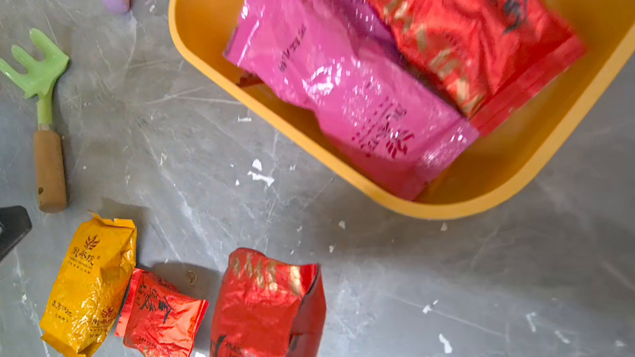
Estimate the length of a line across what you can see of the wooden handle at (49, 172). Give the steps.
Physical span ≈ 8.2 cm
Edge pixels: (46, 130), (53, 212)
Apparent span = √((53 - 46)² + (212 - 130)²) = 82 px
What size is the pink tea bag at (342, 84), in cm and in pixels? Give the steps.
Physical span ≈ 14.0 cm
Edge pixels: (245, 2), (444, 170)
Apparent span = √((444 - 245)² + (170 - 2)²) = 260 px
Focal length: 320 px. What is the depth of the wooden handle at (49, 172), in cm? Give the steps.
Distance from the camera = focal length · physical span / apparent span = 320 · 8.2 / 82 = 32.0 cm
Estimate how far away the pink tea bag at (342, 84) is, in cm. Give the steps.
Distance from the camera = focal length · physical span / apparent span = 320 · 14.0 / 260 = 17.2 cm
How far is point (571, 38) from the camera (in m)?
0.146
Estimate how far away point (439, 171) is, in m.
0.181
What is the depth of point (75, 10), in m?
0.368
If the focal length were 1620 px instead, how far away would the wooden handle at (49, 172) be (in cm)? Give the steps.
Distance from the camera = focal length · physical span / apparent span = 1620 · 8.2 / 82 = 162.0 cm
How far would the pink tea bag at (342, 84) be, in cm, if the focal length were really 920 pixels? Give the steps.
Distance from the camera = focal length · physical span / apparent span = 920 · 14.0 / 260 = 49.5 cm
